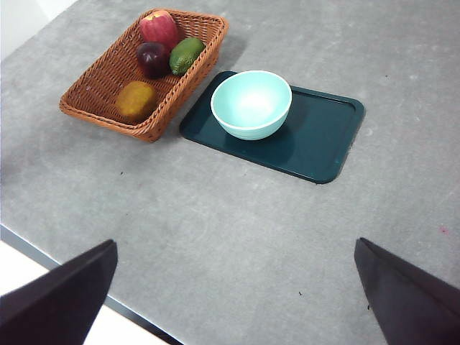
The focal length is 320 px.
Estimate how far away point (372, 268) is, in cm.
10.7
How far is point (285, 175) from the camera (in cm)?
46.6
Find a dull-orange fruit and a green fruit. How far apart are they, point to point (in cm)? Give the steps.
Dull-orange fruit: pixel (135, 99), depth ≈ 52.2 cm
Green fruit: pixel (185, 54), depth ≈ 56.0 cm
Offset in the image plane ≈ 11.4 cm
Depth offset = 56.0 - 52.2 = 3.8 cm
Distance = √(offset in the image plane² + depth offset²) = √(11.4² + 3.8²) = 12.0 cm
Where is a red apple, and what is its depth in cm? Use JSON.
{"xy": [159, 29], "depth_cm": 59.0}
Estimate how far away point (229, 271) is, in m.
0.401
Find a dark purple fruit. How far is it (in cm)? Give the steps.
Location: (152, 58)
Edge pixels: (138, 60), (168, 59)
Span in the image = √((168 - 138)² + (60 - 59)²) = 30 px
True span ≈ 5.3 cm
Depth = focal length · true span / span in the image = 320 · 5.3 / 30 = 56.5 cm
